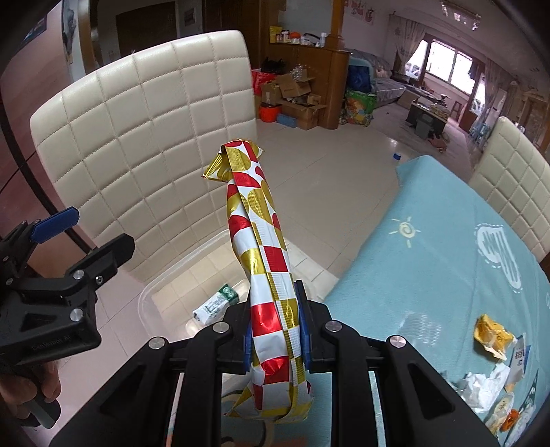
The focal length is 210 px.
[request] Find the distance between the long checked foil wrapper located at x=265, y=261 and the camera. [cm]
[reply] About 9.3 cm
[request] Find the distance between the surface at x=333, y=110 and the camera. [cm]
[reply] About 181.2 cm
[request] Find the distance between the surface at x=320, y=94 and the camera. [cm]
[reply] About 171.3 cm
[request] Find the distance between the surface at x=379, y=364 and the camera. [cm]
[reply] About 6.0 cm
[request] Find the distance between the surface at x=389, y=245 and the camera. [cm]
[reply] About 21.3 cm
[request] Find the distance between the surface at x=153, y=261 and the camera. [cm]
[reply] About 41.5 cm
